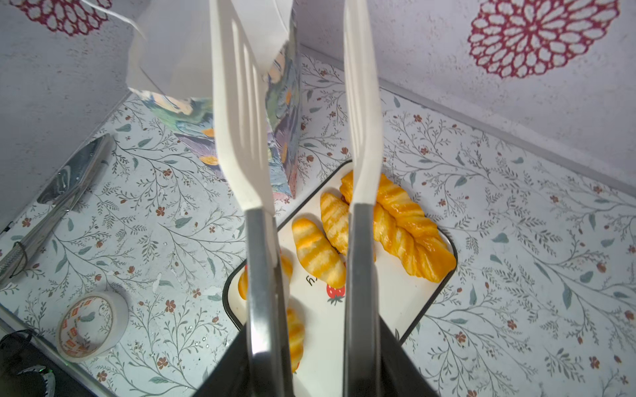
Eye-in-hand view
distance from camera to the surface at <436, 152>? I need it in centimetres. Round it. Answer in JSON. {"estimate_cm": 47}
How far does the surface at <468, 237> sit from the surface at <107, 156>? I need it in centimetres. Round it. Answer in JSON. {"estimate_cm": 74}
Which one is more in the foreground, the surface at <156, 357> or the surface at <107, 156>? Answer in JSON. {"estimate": "surface at <156, 357>"}
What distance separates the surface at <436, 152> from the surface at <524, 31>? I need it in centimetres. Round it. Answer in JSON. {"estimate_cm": 22}
